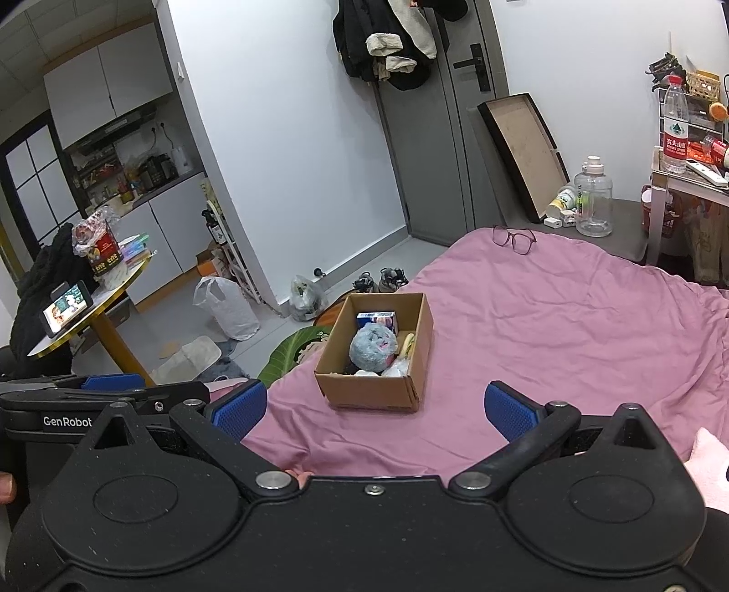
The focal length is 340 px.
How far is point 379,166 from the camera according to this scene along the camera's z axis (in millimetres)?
1764

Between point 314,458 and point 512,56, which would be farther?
point 512,56

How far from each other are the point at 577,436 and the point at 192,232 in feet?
8.811

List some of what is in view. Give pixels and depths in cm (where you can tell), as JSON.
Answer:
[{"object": "round table", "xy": [91, 301], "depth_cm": 62.9}, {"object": "grey-blue fluffy plush", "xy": [374, 349], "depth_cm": 56.2}, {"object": "open cardboard box", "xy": [424, 328], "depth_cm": 57.2}, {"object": "small burger-like toy", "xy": [407, 344]}, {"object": "pink bed sheet", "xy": [570, 328], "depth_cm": 54.9}]

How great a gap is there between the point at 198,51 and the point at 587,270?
1542 millimetres

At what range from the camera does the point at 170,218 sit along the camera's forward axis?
2128mm

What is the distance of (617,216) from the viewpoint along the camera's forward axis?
864mm

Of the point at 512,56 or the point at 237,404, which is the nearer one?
the point at 237,404

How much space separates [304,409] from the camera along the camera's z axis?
570 mm

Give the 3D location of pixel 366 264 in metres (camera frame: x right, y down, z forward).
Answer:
(-0.045, -0.197, 1.894)

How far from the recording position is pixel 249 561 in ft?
0.117

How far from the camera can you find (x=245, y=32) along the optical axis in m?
1.035

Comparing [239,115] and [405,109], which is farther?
[405,109]

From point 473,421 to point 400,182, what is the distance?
1640 millimetres

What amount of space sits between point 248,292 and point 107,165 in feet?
5.754

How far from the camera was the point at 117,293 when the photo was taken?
68.5 cm

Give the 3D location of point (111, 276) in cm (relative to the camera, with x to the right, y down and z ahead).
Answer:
(-67.4, -6.1, 68.0)

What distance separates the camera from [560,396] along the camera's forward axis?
44.3 cm
